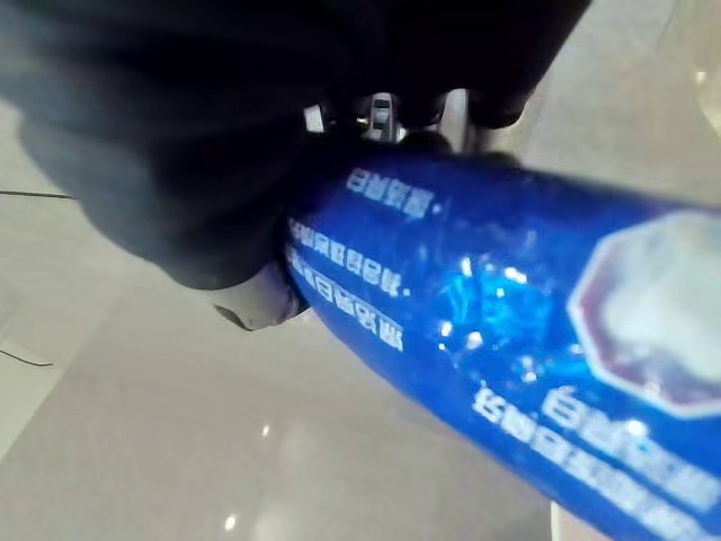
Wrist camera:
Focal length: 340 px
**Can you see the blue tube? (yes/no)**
Yes.

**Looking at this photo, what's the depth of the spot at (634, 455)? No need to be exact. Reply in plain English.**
The spot at (634, 455) is at a depth of 4 cm.

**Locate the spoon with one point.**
I don't see any spoon in this image.

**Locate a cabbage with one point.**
This photo doesn't show any cabbage.

